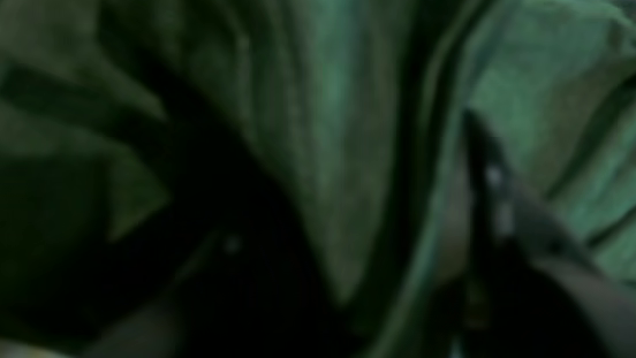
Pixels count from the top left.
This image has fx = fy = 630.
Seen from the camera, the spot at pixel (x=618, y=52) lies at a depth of 22 cm.
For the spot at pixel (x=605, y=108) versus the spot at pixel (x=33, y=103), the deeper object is the spot at pixel (x=605, y=108).
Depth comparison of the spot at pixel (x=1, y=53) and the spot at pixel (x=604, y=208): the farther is the spot at pixel (x=604, y=208).
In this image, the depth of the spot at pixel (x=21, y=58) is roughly 16 cm.
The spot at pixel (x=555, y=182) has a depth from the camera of 22 cm.
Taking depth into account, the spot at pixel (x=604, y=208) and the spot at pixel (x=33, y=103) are 19 cm apart.
